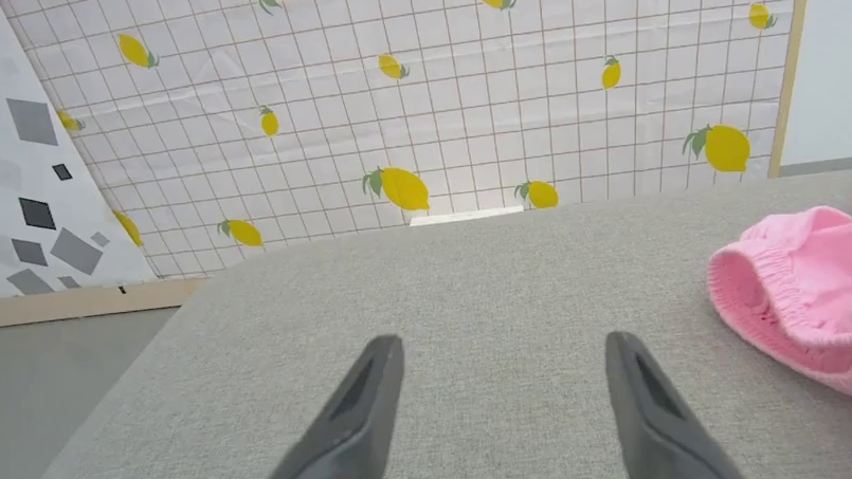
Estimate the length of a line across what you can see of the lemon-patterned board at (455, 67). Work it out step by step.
Physical span: about 125.7 cm
Edge pixels: (70, 135), (794, 9)
Span in pixels = sqrt((794 - 70)^2 + (135 - 9)^2) = 735 px
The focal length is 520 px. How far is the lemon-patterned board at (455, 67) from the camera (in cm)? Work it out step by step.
Distance = focal length * physical span / span in pixels = 520 * 125.7 / 735 = 88.9 cm
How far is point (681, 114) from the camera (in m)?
0.891
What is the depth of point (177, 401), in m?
0.331
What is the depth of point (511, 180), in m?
0.966
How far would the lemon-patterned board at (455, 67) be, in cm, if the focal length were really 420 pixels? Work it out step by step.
Distance = focal length * physical span / span in pixels = 420 * 125.7 / 735 = 71.8 cm
